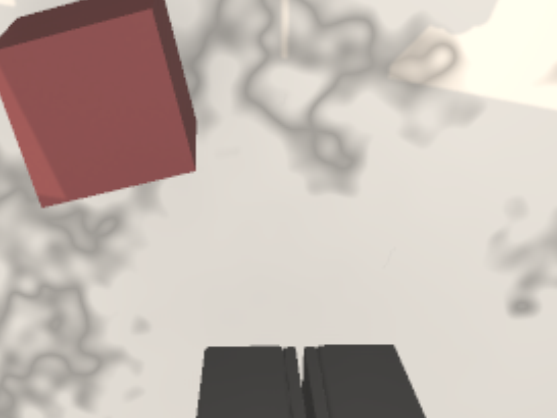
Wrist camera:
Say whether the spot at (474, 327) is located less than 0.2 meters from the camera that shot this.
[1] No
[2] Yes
2
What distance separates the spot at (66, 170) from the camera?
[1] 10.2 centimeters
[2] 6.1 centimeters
1
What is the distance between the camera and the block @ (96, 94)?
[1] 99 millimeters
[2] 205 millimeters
1
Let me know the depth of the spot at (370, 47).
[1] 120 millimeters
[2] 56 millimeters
1
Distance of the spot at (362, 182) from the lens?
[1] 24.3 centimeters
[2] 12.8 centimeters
2
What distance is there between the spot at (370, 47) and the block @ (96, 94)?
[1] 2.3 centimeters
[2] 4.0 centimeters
2
